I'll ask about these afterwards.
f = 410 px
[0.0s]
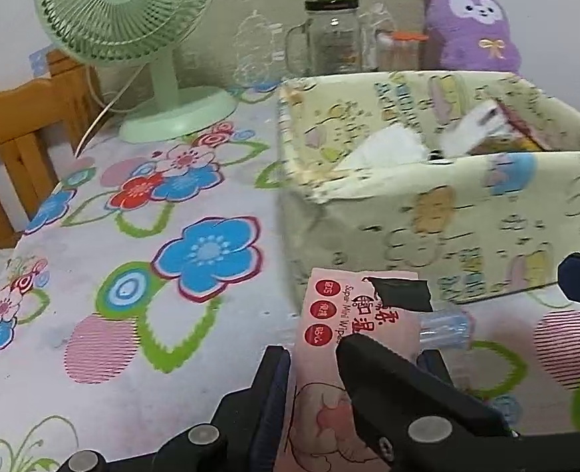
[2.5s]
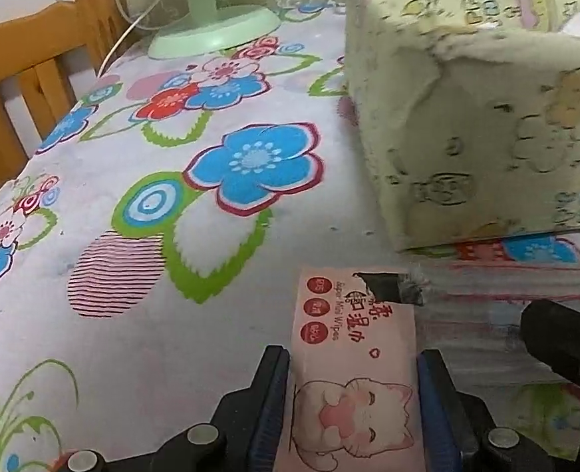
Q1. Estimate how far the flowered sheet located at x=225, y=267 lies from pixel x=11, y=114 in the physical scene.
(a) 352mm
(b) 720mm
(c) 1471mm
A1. (b)

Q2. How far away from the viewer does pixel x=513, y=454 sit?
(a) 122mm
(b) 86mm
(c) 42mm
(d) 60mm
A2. (d)

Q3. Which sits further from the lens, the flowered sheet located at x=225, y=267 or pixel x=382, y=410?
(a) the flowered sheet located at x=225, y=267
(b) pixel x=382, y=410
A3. (a)

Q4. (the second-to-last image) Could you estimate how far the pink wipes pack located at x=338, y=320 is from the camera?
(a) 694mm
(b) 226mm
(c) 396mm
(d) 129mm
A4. (d)

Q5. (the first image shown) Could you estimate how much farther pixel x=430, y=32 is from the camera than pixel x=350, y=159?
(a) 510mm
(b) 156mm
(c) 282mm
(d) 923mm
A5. (c)

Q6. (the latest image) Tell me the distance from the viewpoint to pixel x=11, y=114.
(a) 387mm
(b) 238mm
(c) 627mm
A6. (c)

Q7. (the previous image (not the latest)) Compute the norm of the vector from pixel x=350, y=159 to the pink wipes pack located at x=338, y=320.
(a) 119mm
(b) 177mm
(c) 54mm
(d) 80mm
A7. (b)

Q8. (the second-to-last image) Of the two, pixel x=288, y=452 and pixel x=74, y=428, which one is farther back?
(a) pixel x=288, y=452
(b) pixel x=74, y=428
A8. (b)

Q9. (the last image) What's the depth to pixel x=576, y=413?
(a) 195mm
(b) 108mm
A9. (b)

